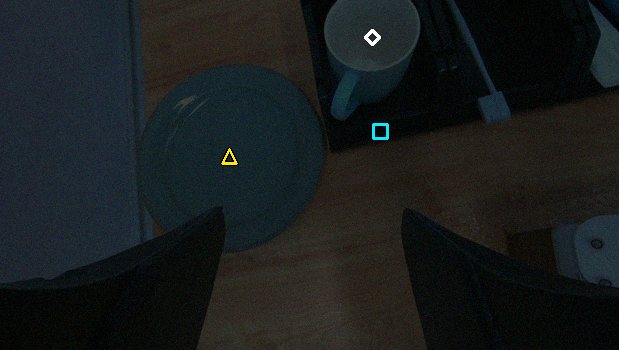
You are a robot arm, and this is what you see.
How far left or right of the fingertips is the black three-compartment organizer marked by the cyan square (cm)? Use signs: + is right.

6.8

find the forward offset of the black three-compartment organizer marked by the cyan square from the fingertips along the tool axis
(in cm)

16.3

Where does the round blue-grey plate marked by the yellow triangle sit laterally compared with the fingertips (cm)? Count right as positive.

-10.0

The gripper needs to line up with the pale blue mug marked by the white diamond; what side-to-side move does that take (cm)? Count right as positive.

6.1

